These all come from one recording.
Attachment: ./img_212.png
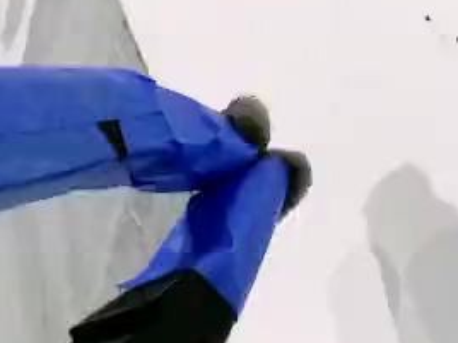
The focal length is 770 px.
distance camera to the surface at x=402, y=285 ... 14.5 cm
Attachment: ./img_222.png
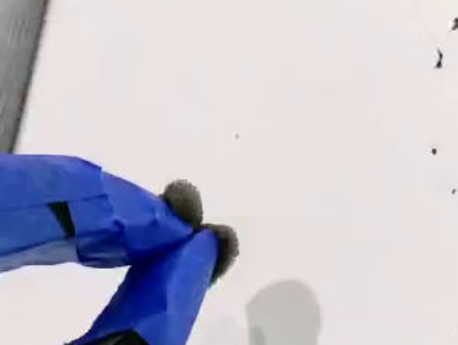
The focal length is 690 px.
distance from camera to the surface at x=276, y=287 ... 16.1 cm
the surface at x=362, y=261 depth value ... 14.7 cm
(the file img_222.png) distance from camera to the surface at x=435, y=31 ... 15.4 cm
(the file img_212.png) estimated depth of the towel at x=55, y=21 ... 41.4 cm
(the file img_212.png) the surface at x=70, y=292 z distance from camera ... 32.7 cm
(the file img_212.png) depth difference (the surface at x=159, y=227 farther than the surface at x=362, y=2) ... 9.1 cm
